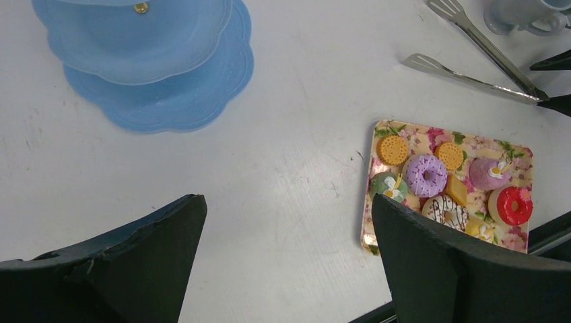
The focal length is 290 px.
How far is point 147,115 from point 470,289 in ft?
1.446

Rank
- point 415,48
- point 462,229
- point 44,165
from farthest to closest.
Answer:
point 415,48
point 462,229
point 44,165

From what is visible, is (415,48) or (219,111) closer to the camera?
(219,111)

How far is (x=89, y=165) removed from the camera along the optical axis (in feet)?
1.340

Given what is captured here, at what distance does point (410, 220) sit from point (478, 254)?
0.031 meters

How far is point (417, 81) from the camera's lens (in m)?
0.491

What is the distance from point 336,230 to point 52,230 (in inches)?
15.89

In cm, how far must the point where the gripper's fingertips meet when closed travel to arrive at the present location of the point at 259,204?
29.7

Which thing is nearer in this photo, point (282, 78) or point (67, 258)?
point (67, 258)

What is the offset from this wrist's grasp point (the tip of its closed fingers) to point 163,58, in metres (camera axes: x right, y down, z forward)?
(-0.138, -0.136, 0.172)

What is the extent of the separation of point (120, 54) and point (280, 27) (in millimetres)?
243

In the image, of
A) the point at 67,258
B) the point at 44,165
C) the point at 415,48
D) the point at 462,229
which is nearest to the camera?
the point at 67,258

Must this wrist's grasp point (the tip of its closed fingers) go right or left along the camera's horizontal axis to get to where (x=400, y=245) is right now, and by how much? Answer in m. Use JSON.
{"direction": "right", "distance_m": 0.044}

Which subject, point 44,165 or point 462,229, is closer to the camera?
point 44,165

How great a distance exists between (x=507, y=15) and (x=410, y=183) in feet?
1.120

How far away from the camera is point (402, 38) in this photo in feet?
1.614

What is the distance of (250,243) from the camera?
43.4 centimetres

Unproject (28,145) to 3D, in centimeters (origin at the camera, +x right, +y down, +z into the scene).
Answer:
(-36.1, -2.8, 39.9)

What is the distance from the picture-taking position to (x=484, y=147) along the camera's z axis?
0.497 metres

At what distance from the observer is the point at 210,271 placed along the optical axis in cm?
42.4

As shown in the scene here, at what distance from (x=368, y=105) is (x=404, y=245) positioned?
0.399 meters

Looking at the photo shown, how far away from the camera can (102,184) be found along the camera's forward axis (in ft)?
1.344

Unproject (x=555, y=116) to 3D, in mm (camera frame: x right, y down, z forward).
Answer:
(488, -88, 528)

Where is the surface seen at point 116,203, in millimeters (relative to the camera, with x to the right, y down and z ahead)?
(-245, 55, 411)

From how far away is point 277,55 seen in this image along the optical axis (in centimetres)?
45.8

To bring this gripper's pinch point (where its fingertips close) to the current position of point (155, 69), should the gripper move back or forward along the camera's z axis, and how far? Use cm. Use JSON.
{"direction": "forward", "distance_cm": 16.6}

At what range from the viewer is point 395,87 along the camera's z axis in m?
0.484
